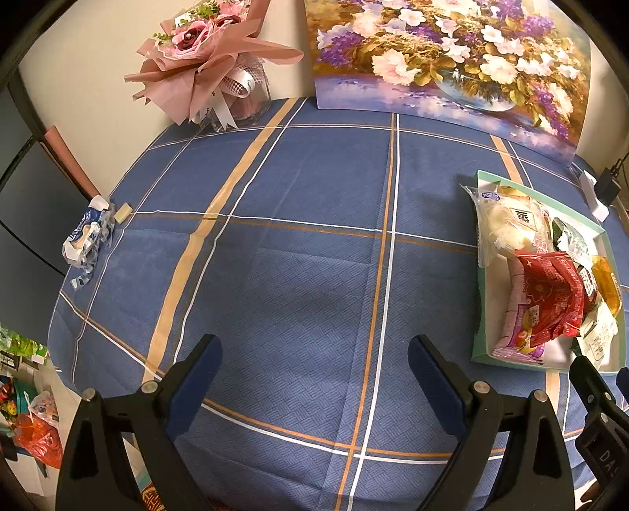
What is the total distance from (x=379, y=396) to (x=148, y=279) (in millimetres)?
307

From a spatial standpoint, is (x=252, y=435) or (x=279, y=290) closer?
(x=252, y=435)

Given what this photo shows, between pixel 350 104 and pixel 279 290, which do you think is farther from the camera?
pixel 350 104

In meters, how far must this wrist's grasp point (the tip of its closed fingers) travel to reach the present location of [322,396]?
0.09

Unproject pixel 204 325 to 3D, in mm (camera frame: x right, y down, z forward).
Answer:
(-113, 58, 228)

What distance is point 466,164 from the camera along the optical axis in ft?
0.93

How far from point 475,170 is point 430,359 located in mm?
331

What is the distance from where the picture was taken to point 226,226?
0.29m

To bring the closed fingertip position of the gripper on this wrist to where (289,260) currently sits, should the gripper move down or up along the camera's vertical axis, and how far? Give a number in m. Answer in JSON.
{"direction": "up", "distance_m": 0.044}

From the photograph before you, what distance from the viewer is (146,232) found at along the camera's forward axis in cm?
31.8

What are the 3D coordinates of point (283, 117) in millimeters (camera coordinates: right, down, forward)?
(-59, -309, 417)

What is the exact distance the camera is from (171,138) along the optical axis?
0.49m

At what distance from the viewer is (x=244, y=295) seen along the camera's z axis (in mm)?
237

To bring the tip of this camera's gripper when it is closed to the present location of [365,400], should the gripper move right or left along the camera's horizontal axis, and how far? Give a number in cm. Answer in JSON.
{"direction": "right", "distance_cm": 4.4}

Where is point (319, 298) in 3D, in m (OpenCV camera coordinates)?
(0.006, 0.027, 0.224)

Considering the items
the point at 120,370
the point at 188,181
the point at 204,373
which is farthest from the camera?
the point at 188,181

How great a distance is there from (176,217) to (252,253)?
164 mm

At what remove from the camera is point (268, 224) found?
278 mm

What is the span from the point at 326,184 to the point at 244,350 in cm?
22.1

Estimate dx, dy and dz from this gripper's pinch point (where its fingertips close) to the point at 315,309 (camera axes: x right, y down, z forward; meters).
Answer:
(0.003, 0.002, 0.089)

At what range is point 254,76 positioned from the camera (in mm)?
302

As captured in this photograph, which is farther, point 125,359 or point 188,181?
point 188,181

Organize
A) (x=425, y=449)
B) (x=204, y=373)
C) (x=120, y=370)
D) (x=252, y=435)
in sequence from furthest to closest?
(x=120, y=370), (x=252, y=435), (x=425, y=449), (x=204, y=373)

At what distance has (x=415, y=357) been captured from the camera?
99 millimetres

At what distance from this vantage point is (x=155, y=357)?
0.22m

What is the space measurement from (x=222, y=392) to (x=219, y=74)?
423 millimetres

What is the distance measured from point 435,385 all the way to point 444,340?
5.12 inches
